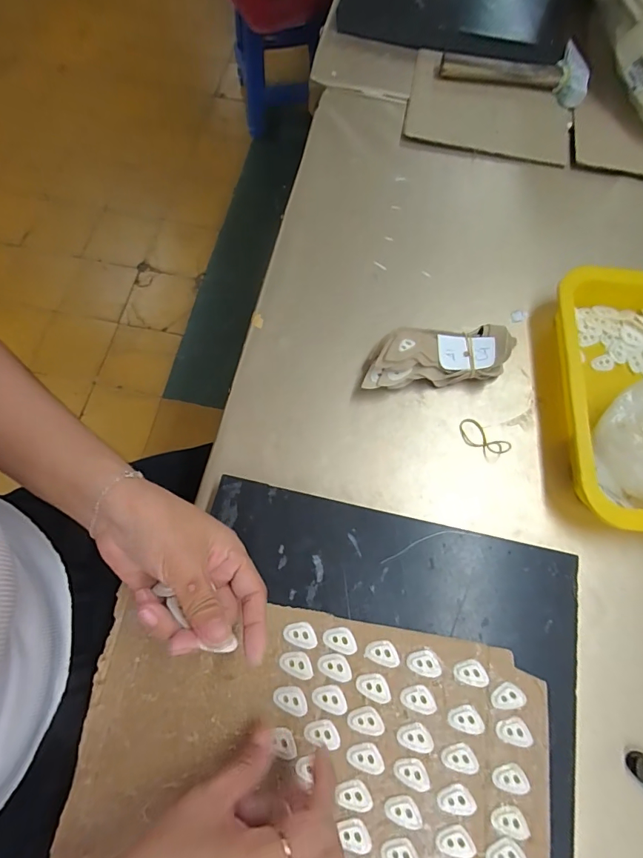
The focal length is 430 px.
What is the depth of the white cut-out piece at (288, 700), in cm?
30.8
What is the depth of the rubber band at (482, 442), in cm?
40.2
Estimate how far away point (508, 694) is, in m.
0.310
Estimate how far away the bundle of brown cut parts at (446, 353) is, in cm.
41.6
